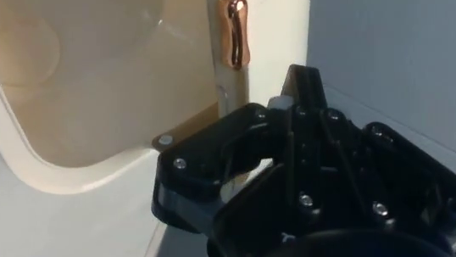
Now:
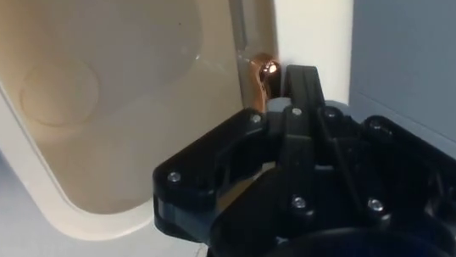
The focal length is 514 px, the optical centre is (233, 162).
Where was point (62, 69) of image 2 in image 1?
[23, 28]
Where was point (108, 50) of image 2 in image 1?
[70, 11]
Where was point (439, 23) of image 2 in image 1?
[390, 10]
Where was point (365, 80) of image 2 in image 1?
[320, 65]
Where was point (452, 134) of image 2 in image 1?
[400, 117]
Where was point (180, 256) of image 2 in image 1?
[140, 228]
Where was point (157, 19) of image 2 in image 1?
out of view
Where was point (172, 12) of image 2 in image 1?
out of view
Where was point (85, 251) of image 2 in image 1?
[44, 219]
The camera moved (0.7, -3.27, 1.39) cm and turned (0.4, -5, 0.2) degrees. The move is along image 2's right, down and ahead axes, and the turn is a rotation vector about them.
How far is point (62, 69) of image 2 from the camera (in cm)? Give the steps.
Match in image 1: (23, 28)
Lens distortion: small
Without the rotation = (23, 28) rotated by (-0.4, 5, -0.2) degrees = (74, 37)
Parallax in y = 37 − 69 = -32 px
Pixels from centre = 37 − 162 = -125 px
Depth = (focal length × move down − pixels from centre × move ahead) ÷ parallax = (514 × (-3.27) − (-125) × 1.39) ÷ (-32) = (-1680.78 − (-173.75)) ÷ (-32) = -1507.03 ÷ (-32) = 47.1 cm
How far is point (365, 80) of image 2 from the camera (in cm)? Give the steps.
Match in image 1: (320, 65)
Lens distortion: small
Without the rotation = (320, 65) rotated by (-0.4, 5, -0.2) degrees = (366, 67)
Parallax in y = 67 − 80 = -13 px
Pixels from centre = 67 − 162 = -95 px
Depth = (focal length × move down − pixels from centre × move ahead) ÷ parallax = (514 × (-3.27) − (-95) × 1.39) ÷ (-13) = (-1680.78 − (-132.05)) ÷ (-13) = -1548.73 ÷ (-13) = 119.1 cm
